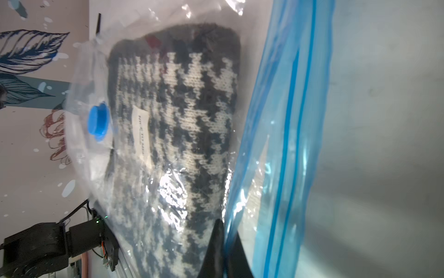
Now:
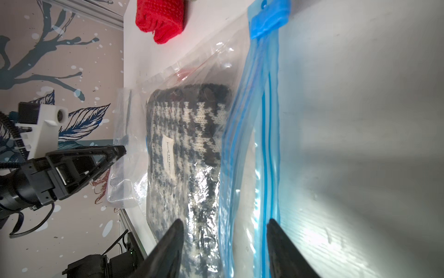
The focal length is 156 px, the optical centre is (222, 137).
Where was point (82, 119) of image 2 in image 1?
[24, 46]
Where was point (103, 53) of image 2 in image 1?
out of view
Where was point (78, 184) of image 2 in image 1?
moved
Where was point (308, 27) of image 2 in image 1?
out of view
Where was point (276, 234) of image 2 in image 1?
on the gripper
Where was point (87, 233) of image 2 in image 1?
[40, 192]
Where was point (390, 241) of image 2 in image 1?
out of view
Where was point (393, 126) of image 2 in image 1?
out of view
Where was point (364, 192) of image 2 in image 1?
out of view
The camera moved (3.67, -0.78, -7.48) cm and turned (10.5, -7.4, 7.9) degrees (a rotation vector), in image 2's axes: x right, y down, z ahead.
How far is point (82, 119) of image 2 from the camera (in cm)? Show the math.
In image 1: (24, 46)
Lens distortion: small, but non-square pixels can throw off triangulation
Estimated depth ~ 60.8 cm
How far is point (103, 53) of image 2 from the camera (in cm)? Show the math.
In image 1: out of view, so can't triangulate
Estimated depth ~ 63.9 cm
